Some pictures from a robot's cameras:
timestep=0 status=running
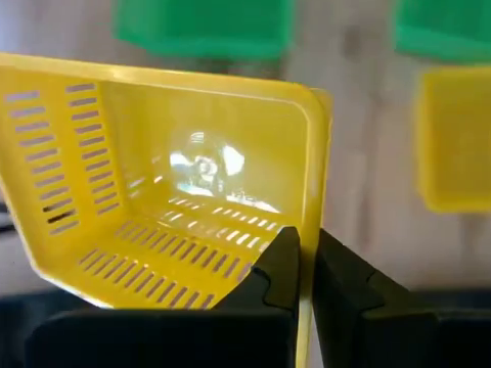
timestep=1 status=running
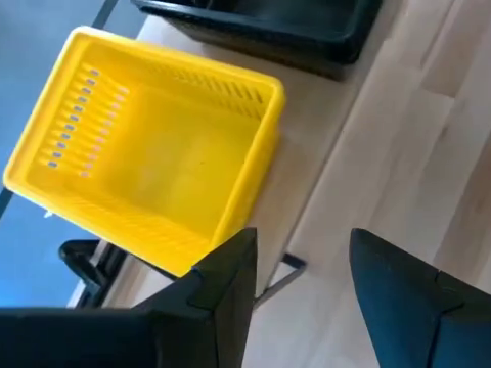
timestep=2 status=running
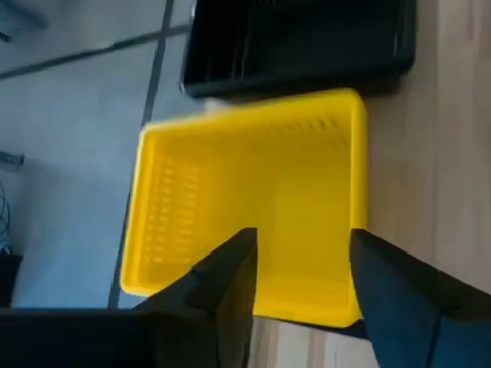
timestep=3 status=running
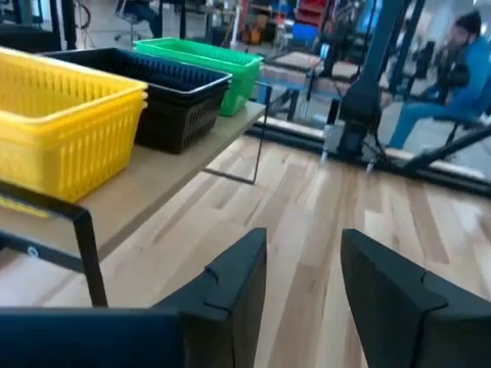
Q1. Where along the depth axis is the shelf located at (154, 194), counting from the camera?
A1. The distance between the lens and the shelf located at (154, 194) is 26.9 centimetres.

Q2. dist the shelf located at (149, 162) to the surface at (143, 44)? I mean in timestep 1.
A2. Measured in 3D, the distance from the shelf located at (149, 162) to the surface at (143, 44) is 8.8 centimetres.

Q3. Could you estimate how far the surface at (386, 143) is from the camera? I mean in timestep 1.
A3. The distance from the camera to the surface at (386, 143) is 35.3 centimetres.

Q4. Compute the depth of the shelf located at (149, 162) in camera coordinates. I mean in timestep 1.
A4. The camera's distance to the shelf located at (149, 162) comes out to 26.6 centimetres.

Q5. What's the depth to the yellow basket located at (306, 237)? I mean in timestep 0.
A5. The distance between the lens and the yellow basket located at (306, 237) is 9.1 centimetres.

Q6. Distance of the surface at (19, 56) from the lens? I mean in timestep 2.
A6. The depth of the surface at (19, 56) is 304.1 centimetres.

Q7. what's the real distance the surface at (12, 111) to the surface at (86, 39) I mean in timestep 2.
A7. The distance separating the surface at (12, 111) and the surface at (86, 39) is roughly 93.8 centimetres.

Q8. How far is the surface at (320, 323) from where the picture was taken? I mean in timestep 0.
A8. Measured from the camera, the surface at (320, 323) is 8.5 centimetres away.

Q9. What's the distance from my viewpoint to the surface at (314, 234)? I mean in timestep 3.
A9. Measured from the camera, the surface at (314, 234) is 49.6 centimetres away.

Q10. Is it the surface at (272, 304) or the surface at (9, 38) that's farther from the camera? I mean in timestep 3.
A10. Checking the surface at (272, 304) against the surface at (9, 38), the farther from the camera turns out to be the surface at (9, 38).

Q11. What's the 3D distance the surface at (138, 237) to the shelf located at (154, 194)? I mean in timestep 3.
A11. The surface at (138, 237) and the shelf located at (154, 194) sit about 19.8 centimetres from each other.

